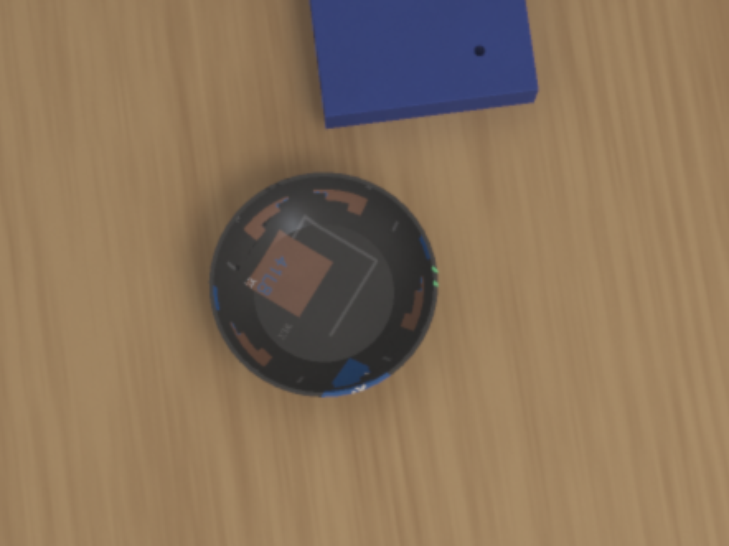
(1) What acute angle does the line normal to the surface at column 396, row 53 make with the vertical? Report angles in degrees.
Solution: 0
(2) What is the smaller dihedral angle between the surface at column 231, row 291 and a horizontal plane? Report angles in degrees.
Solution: 48
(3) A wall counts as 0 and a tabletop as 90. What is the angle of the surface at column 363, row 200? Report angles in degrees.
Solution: 38
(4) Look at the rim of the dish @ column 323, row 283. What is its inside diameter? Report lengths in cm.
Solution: 8.7
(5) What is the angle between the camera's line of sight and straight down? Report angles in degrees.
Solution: 12
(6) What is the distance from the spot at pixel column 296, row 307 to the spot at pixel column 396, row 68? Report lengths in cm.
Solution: 10.5
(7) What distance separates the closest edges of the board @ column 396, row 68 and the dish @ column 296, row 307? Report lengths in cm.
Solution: 2.4
